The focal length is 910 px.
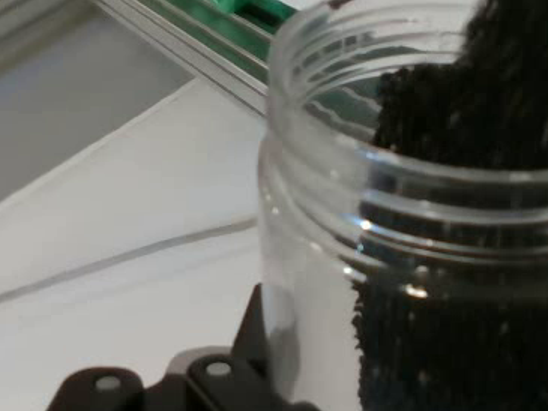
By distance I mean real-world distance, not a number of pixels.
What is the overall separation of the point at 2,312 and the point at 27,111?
0.949 ft

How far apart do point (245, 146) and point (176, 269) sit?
5.78 inches

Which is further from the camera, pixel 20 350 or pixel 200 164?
pixel 200 164

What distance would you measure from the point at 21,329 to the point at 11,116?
0.315m

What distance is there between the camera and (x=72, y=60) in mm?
1032

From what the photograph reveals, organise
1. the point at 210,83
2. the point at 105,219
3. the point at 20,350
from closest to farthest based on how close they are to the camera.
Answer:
the point at 20,350 → the point at 105,219 → the point at 210,83

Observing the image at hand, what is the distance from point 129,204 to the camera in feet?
2.706

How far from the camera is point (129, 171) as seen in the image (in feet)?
2.815

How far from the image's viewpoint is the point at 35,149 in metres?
0.927

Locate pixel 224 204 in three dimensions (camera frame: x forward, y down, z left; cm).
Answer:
(79.2, -0.1, 4.3)

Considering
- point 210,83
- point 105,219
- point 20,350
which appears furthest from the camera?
point 210,83

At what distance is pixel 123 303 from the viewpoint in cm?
74.0

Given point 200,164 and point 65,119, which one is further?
point 65,119

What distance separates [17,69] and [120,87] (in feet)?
0.530

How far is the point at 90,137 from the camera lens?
916mm

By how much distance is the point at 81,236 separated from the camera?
2.662 feet

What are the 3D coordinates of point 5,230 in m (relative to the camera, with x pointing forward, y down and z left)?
(0.845, 0.023, 0.252)

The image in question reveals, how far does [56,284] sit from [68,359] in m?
0.086

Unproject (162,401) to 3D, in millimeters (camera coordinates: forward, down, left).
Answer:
(137, 29, 17)

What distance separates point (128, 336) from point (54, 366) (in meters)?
0.062

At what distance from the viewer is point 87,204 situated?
2.759 ft

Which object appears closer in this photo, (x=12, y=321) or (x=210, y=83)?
(x=12, y=321)

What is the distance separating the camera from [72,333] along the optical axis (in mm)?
732
